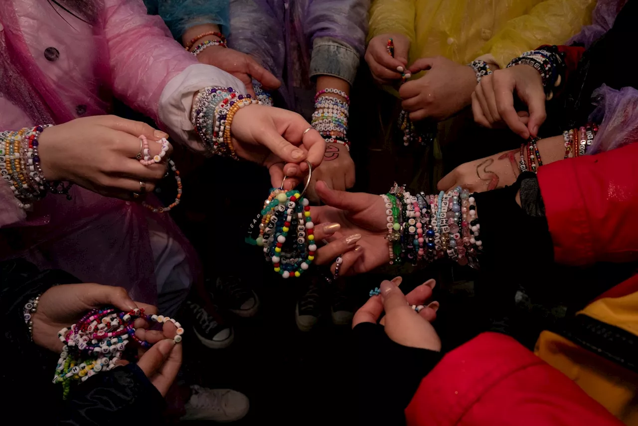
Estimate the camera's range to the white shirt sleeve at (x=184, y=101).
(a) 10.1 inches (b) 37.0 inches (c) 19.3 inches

(c)

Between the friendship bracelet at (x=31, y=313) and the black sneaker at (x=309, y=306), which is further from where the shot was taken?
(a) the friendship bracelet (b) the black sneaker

(b)

